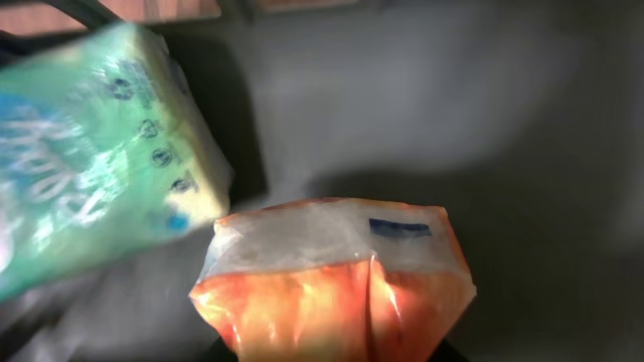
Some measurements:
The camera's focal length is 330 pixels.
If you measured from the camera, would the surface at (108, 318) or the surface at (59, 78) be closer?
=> Looks like the surface at (59, 78).
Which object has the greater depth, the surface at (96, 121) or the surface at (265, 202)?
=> The surface at (265, 202), I'd say.
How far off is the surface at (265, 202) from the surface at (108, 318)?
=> roughly 7.0 centimetres
